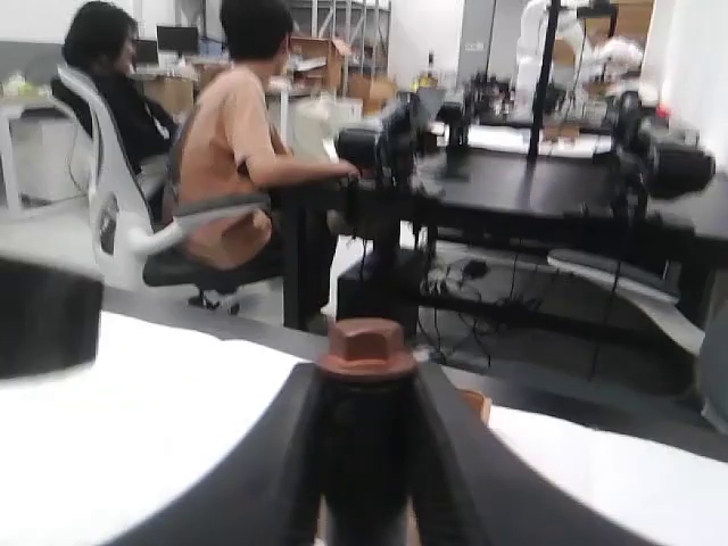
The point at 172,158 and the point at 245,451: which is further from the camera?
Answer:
point at 172,158
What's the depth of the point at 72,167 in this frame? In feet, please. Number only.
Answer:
11.4
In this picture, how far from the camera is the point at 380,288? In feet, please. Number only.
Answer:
5.6
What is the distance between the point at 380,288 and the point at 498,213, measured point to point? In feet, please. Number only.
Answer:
1.8
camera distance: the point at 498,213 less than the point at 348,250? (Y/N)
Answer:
Y
